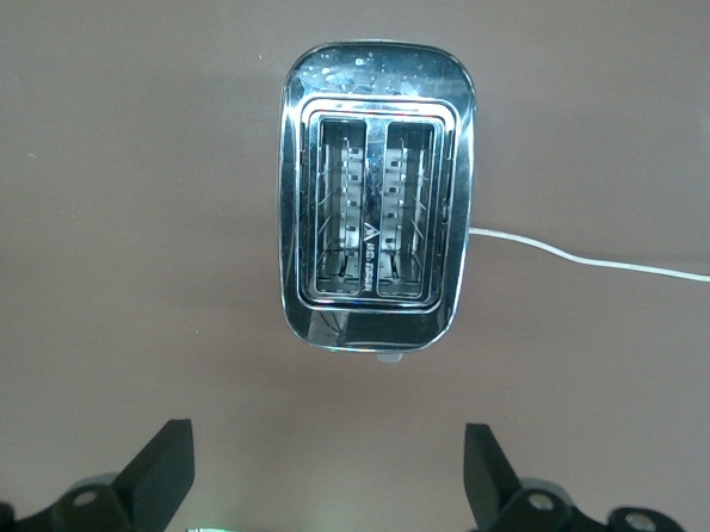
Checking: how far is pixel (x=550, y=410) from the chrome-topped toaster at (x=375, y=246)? 39.8 centimetres.
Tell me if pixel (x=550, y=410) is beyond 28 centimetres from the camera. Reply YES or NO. YES.
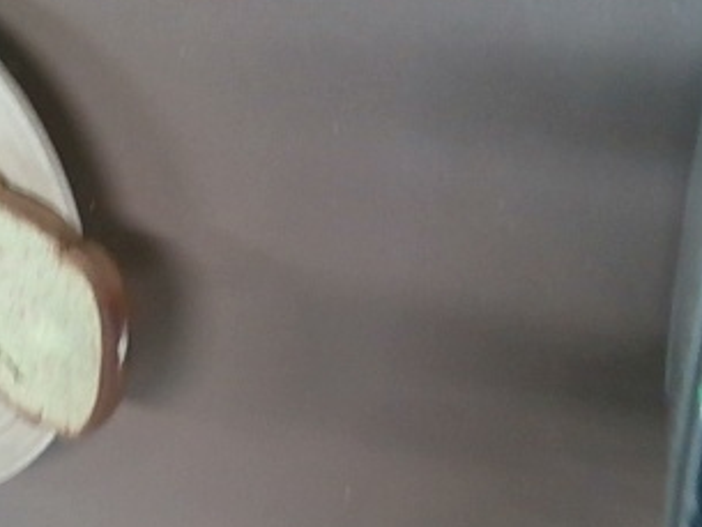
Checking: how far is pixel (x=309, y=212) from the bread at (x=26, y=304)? 14.5 centimetres.
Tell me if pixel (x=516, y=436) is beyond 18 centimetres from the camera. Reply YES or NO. YES.
